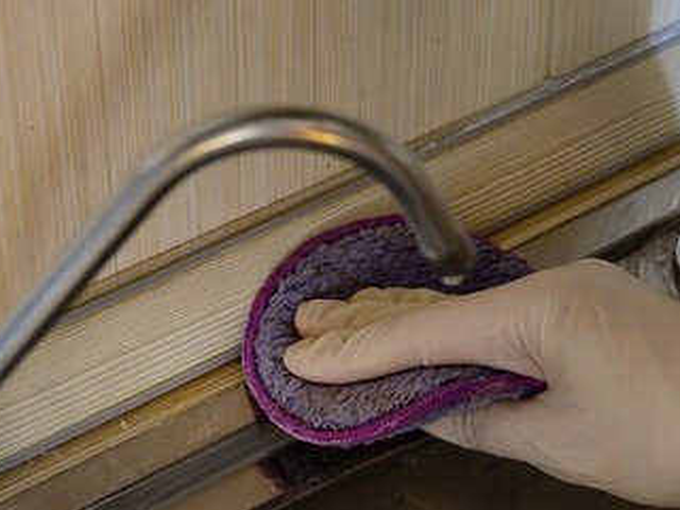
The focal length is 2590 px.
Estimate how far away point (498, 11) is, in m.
0.852
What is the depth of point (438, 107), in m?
0.862
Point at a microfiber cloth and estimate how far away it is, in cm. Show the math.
Position in the image: (377, 396)
Opposite edges: (243, 358), (530, 273)
Apparent size = sqrt((530 - 243)**2 + (358 - 273)**2) = 299 px
Real size ~ 9.6 cm
Distance from the camera = focal length * real size / apparent size = 2590 * 9.6 / 299 = 83.2 cm
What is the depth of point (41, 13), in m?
0.733
